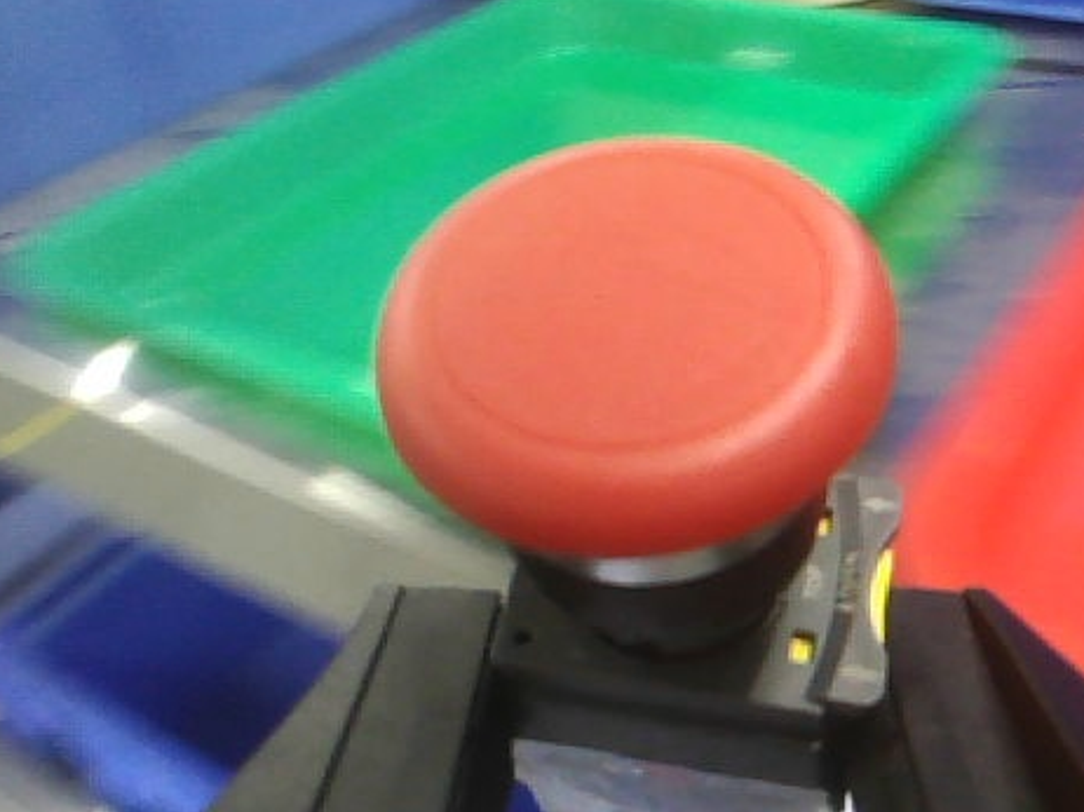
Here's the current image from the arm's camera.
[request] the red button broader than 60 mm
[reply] Nope.
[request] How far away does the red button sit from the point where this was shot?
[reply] The camera sees the red button at a depth of 78 mm.
